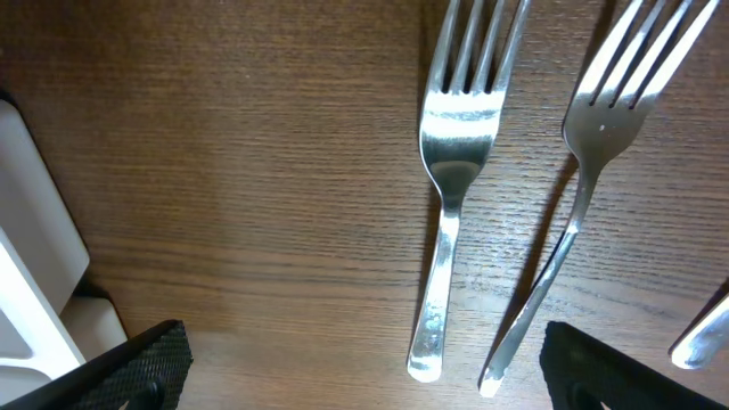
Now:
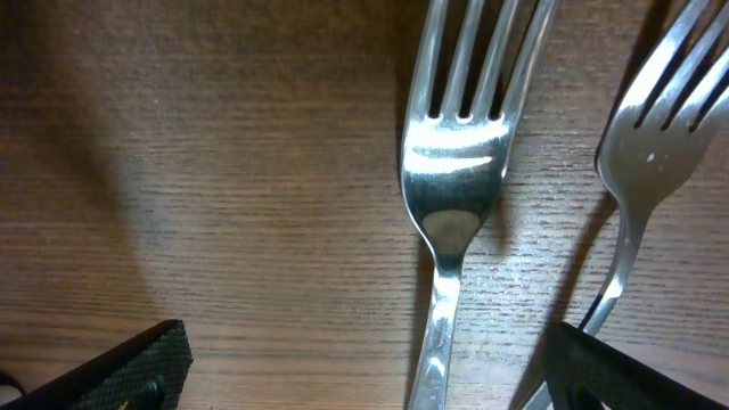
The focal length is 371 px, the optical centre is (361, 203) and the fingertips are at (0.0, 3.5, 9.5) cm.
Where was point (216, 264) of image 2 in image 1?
[277, 202]
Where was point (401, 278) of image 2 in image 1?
[415, 217]
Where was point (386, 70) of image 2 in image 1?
[413, 58]
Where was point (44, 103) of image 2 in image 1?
[168, 75]
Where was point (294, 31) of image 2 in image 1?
[350, 29]
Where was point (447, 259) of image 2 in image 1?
[450, 203]
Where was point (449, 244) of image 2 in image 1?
[453, 190]
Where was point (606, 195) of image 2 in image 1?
[570, 156]
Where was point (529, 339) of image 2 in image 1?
[513, 273]
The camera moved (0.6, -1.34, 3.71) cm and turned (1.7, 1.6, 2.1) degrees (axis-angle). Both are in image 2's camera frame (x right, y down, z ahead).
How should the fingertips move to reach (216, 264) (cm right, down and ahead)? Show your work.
Match in image 1: (277, 202)
Lens distortion: small
With the camera's turn undone = (277, 202) rotated by (-1.7, -1.6, -2.1) degrees = (266, 216)
Shift in x = 266 - 216 = 50 px
Pixels from centre = 266 - 361 = -95 px
Depth = (focal length × move right - pixels from centre × move ahead) / shift = (371 × 0.6 - (-95) × 3.71) / 50 = (222.6 - (-352.45)) / 50 = 575.05 / 50 = 11.5 cm
Right of the camera = (x - centre x) × depth / focal length = (216 - 361) × 11.5 / 371 = -4.5 cm
Down from the camera = (y - centre y) × depth / focal length = (264 - 203) × 11.5 / 371 = 1.9 cm
From the fingertips = (right, down, depth) - fingertips = (-4.5, 1.9, 11.5) - (0.0, 3.5, 9.5) = (-4.5, -1.6, 2.0) cm
Between the fingers? no
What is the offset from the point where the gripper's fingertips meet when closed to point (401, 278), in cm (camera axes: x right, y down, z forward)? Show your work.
Match in image 1: (415, 217)
Lens distortion: small
With the camera's turn undone = (415, 217) rotated by (-1.7, -1.6, -2.1) degrees = (405, 226)
Shift in y = 226 - 278 = -52 px
Pixels from centre = 226 - 203 = 23 px
Depth = (focal length × move down - pixels from centre × move ahead) / shift = (371 × (-1.34) - 23 × 3.71) / (-52) = (-497.14 - 85.33) / (-52) = -582.47 / (-52) = 11.2 cm
Right of the camera = (x - centre x) × depth / focal length = (401 - 361) × 11.2 / 371 = 1.2 cm
Down from the camera = (y - centre y) × depth / focal length = (278 - 203) × 11.2 / 371 = 2.3 cm
From the fingertips = (right, down, depth) - fingertips = (1.2, 2.3, 11.2) - (0.0, 3.5, 9.5) = (1.2, -1.2, 1.7) cm
Between the fingers? no
